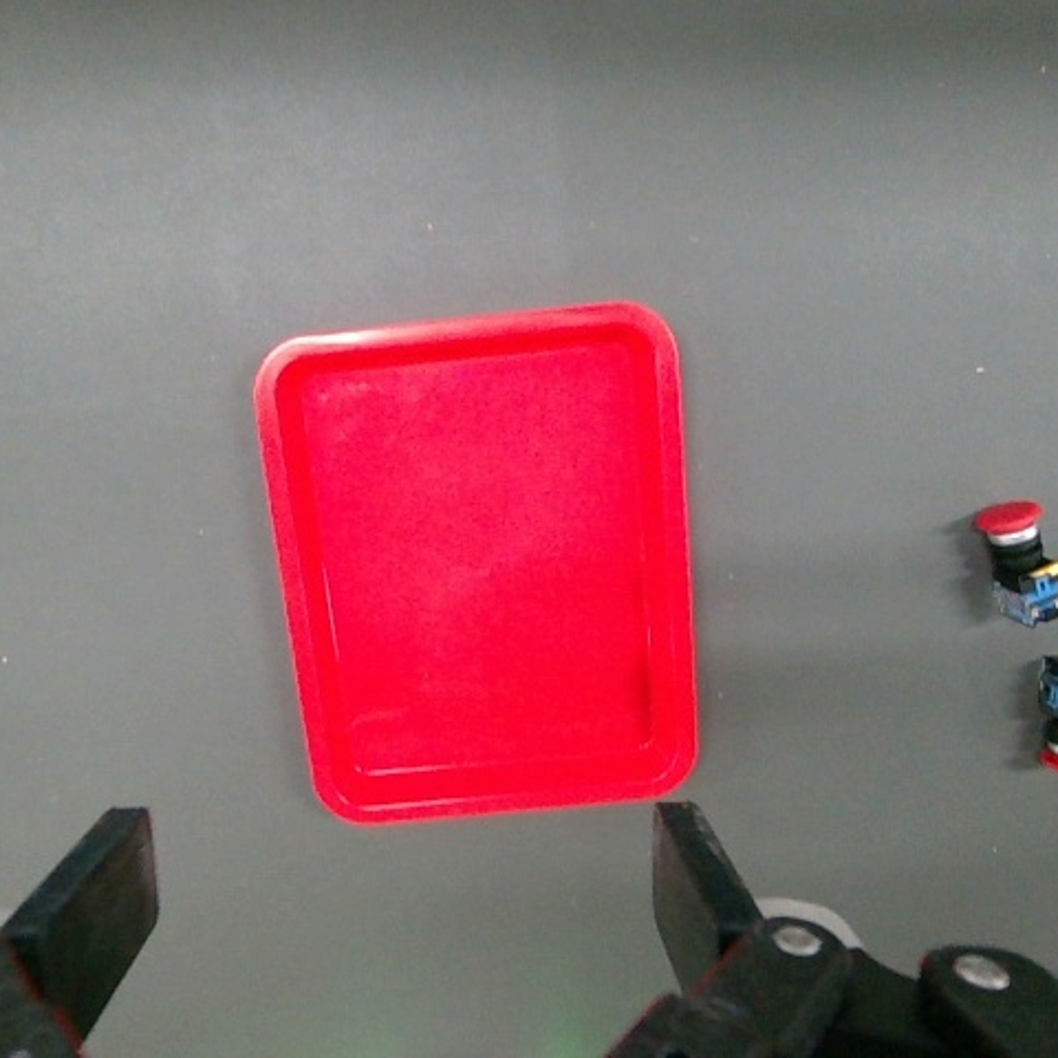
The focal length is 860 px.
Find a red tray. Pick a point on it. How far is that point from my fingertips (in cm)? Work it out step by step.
Where the fingertips would meet: pixel (407, 861), depth ≈ 16.4 cm
Red tray: pixel (477, 474), depth ≈ 57.1 cm
Ahead = object depth - fingertip depth = 57.1 - 16.4 = 40.7 cm
Right of the fingertips ≈ 2.1 cm
Down from the fingertips ≈ -10.5 cm
Distance = √(ahead² + right² + down²) = √(40.7² + 2.1² + (-10.5)²) = 42.1 cm
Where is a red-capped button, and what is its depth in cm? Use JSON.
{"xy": [1015, 516], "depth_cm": 55.3}
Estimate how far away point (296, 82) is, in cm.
52.1
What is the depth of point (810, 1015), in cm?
9.2
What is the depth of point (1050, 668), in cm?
59.1
